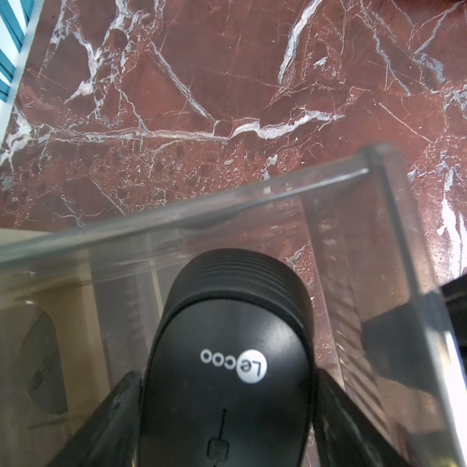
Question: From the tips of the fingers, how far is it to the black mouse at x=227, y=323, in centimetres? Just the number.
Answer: 2.6

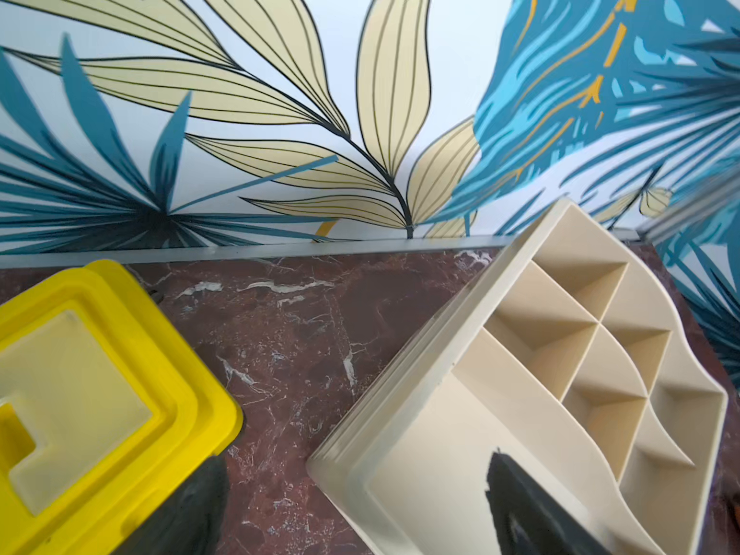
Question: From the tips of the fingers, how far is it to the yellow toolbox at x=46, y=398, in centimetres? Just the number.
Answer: 21.7

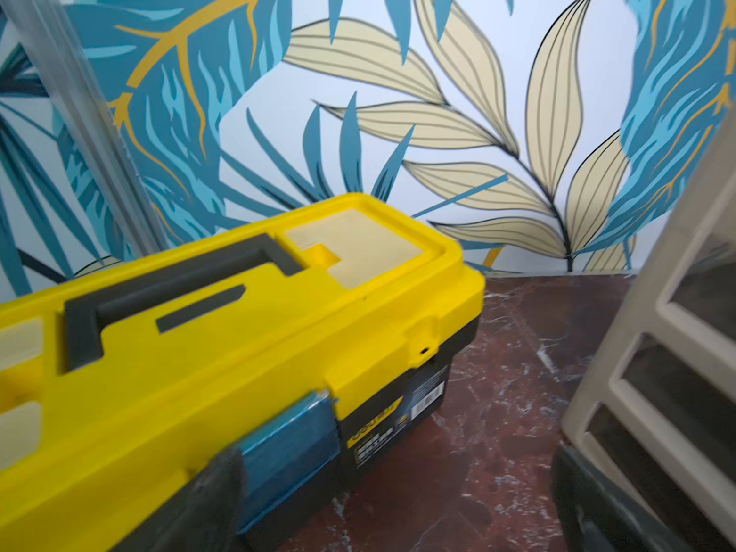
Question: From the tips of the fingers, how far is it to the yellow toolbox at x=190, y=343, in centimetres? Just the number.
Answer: 12.7

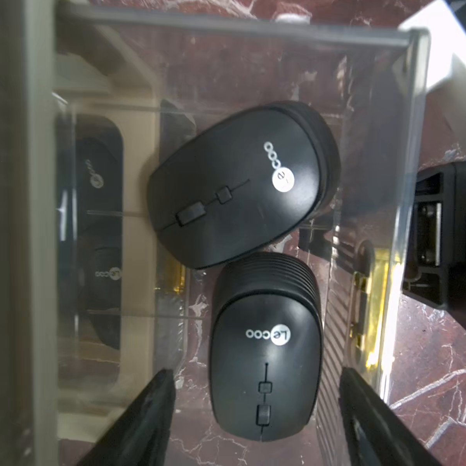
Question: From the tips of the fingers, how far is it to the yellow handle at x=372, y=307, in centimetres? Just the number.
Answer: 5.3

